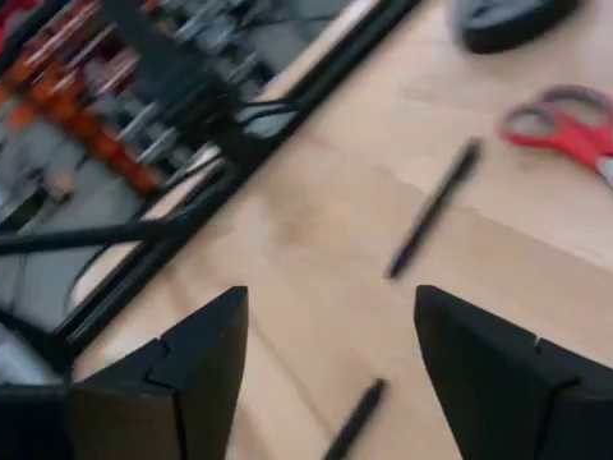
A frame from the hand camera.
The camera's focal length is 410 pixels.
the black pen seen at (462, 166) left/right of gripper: right
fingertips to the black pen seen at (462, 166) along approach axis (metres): 0.247
